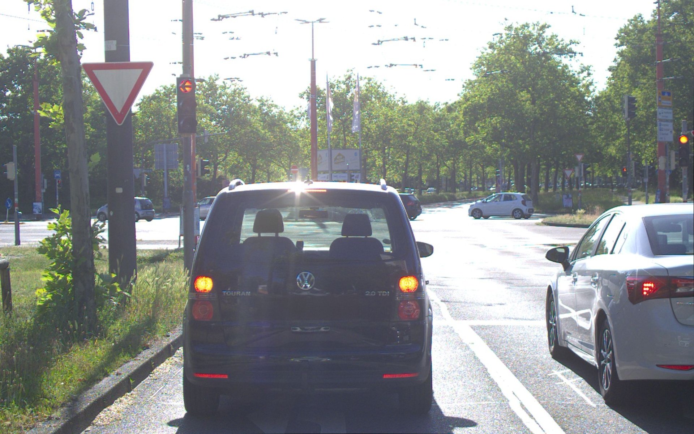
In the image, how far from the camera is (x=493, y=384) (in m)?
10.1

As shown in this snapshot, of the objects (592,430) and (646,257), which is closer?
(592,430)

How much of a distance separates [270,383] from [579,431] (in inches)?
82.4

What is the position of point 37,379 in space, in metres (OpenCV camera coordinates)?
(-2.21, 1.19, 8.90)

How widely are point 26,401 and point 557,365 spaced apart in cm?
528

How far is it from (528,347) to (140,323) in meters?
4.03

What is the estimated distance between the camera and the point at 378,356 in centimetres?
793

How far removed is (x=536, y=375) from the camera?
1059 centimetres

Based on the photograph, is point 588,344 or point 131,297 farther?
point 131,297

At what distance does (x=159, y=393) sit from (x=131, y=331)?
272 cm

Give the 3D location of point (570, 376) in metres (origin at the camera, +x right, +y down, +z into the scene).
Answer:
(1.95, 1.40, 10.70)

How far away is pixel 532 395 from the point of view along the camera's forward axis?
9543 millimetres

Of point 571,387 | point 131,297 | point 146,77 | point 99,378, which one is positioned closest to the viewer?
point 99,378

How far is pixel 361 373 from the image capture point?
791 cm

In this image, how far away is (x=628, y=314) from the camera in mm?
8683

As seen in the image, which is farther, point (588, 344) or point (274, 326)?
point (588, 344)

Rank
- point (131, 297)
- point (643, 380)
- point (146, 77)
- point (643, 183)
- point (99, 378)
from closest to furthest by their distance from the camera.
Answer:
point (643, 380), point (99, 378), point (131, 297), point (146, 77), point (643, 183)

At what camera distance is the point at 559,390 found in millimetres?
9754

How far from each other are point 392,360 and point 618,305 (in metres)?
1.96

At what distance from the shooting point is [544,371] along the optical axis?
10898 mm

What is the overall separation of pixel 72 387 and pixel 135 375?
0.90m

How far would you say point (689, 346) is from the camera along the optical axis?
8083 millimetres

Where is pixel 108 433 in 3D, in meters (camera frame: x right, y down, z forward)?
(-1.53, 1.41, 8.00)
